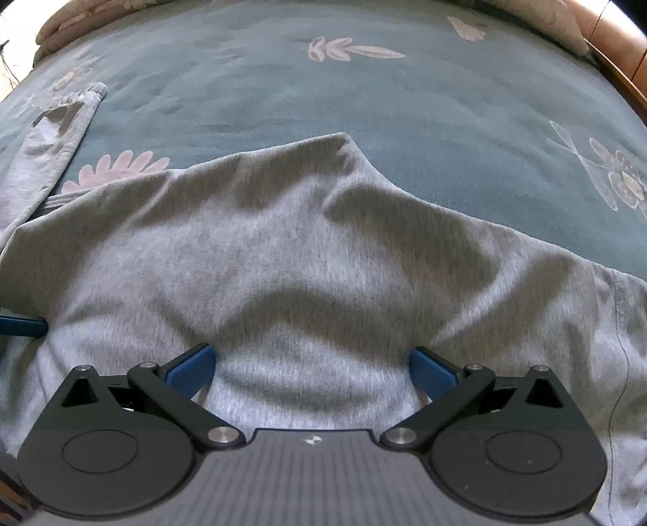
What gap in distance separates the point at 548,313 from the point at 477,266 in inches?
1.86

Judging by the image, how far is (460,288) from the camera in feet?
0.472

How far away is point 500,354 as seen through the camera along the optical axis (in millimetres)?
116

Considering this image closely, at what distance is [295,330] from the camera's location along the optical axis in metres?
0.137

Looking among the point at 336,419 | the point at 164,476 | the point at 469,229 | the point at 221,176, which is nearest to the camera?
the point at 164,476

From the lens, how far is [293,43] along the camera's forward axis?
27.1 cm

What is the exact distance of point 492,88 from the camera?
0.771 ft

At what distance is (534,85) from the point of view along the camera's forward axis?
25.1 cm

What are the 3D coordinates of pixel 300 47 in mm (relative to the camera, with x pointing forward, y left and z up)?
(264, 14, 255)

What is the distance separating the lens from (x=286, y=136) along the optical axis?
198 millimetres

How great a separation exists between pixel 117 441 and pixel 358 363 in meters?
0.106

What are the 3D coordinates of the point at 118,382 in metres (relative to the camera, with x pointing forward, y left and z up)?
(0.076, 0.061, -0.033)

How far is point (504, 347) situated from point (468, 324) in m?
0.022

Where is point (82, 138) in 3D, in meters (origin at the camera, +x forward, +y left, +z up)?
(0.221, 0.242, 0.145)

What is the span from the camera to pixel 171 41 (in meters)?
0.309

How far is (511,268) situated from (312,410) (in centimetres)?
11.5

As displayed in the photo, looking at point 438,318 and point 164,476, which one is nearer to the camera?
point 164,476

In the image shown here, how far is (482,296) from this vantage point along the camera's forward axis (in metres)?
0.125

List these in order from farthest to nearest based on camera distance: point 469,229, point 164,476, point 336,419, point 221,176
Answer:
point 221,176 > point 469,229 > point 336,419 > point 164,476

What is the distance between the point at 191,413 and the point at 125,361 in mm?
96

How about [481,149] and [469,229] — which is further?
[481,149]

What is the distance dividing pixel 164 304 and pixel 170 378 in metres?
0.063

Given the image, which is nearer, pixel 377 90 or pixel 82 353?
pixel 82 353
